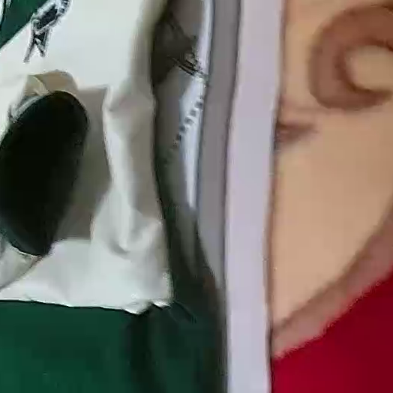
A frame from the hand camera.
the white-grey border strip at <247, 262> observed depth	0.19 meters
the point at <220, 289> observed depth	0.19 meters
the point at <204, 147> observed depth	0.21 meters
